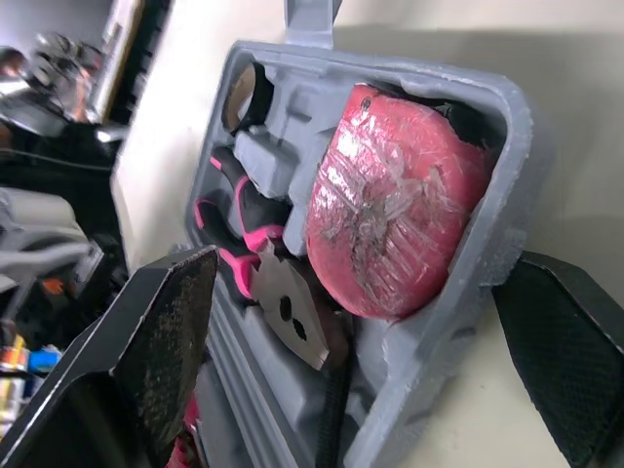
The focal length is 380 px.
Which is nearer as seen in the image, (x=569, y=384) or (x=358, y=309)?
(x=569, y=384)

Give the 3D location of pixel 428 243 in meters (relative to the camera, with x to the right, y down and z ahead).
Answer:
(0.025, 0.001, 0.081)

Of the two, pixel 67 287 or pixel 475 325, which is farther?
pixel 67 287

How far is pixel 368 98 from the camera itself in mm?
98

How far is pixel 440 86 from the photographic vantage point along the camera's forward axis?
85 millimetres

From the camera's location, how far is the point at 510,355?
0.086 metres

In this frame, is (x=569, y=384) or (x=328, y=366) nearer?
(x=569, y=384)

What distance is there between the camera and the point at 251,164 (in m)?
0.169

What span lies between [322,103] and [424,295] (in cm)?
8.7

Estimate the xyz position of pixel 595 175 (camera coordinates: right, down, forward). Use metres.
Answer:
(0.059, -0.013, 0.079)

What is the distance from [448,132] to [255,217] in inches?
3.61

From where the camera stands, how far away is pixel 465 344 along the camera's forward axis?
0.277 feet

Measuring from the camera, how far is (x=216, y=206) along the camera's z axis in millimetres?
224

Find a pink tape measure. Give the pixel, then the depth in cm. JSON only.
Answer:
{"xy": [389, 205], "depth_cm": 9.0}

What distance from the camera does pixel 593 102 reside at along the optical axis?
0.269 ft

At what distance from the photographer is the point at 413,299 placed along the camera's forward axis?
3.32 inches

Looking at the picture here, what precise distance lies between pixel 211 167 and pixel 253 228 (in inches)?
3.36

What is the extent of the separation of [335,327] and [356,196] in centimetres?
4.0
